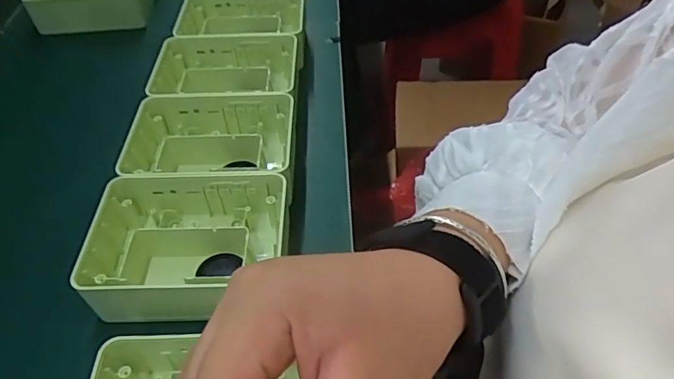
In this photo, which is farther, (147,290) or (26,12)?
(26,12)

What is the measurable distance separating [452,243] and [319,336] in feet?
0.273

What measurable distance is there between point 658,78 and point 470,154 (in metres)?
0.116

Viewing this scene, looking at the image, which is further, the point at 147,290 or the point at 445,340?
the point at 147,290

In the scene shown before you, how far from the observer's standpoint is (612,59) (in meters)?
0.276

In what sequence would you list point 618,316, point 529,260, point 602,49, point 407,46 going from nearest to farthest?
point 618,316 → point 529,260 → point 602,49 → point 407,46

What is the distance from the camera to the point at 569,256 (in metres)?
0.218

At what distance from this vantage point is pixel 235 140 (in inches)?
17.87

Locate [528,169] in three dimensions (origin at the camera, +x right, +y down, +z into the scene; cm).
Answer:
(10.5, -1.1, 27.7)

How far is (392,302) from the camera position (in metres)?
0.186

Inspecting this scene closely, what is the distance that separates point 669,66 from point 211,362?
0.194 metres

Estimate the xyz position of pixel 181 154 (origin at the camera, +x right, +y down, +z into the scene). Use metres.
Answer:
(-0.141, -0.032, 0.460)

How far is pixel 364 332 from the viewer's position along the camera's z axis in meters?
0.173

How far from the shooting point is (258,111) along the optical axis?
481 mm

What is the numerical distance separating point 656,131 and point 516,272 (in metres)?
0.086

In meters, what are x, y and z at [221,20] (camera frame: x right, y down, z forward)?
(-0.133, -0.194, 0.581)

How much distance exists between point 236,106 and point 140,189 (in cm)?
12.2

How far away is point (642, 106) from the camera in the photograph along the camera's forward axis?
19.5cm

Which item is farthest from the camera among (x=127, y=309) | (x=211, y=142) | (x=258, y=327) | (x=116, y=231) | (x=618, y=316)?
(x=211, y=142)

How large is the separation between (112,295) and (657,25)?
0.355 m

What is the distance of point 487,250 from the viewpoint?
0.233 metres

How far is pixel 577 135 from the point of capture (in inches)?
11.82
